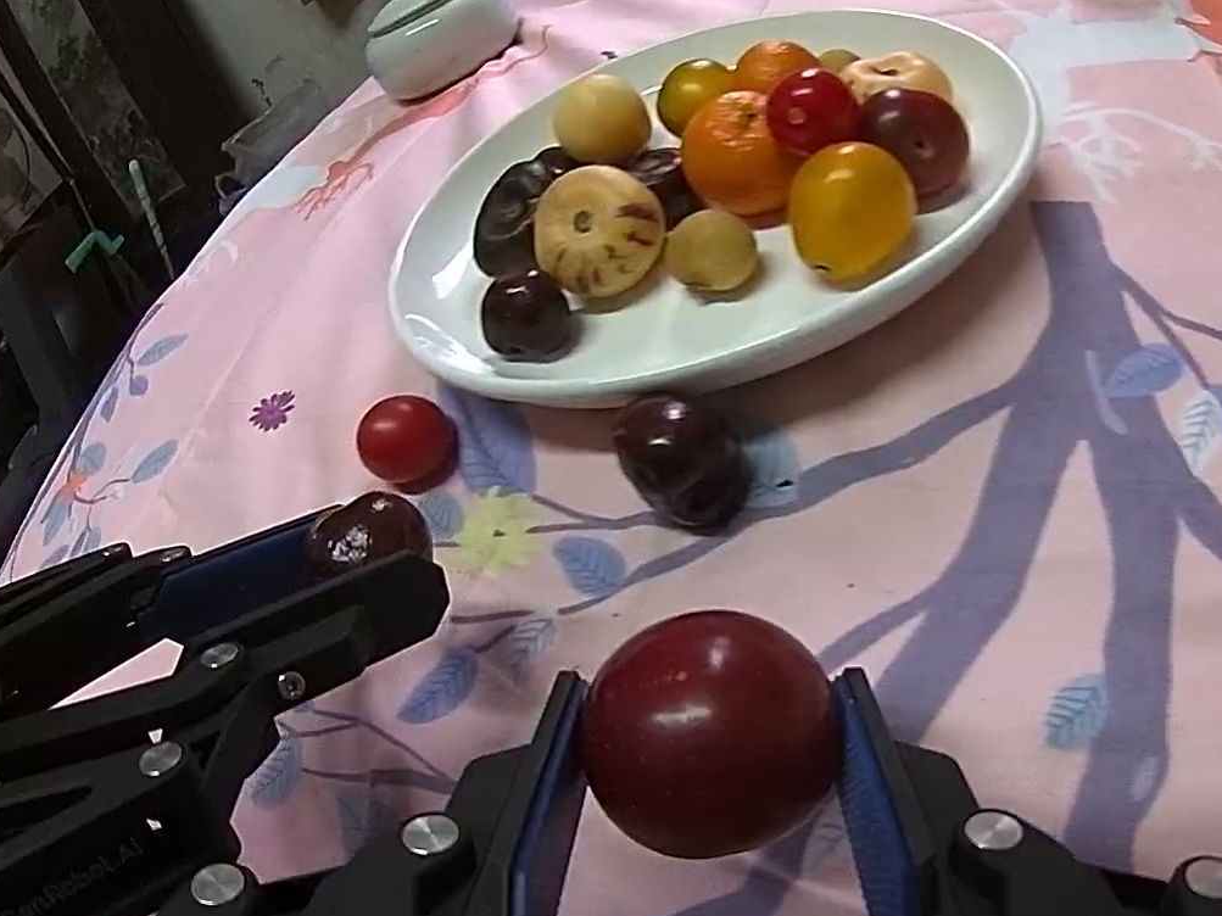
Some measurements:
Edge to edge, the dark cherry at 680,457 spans 27 millimetres.
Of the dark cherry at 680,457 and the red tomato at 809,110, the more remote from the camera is the red tomato.
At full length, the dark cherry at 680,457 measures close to 38 millimetres.
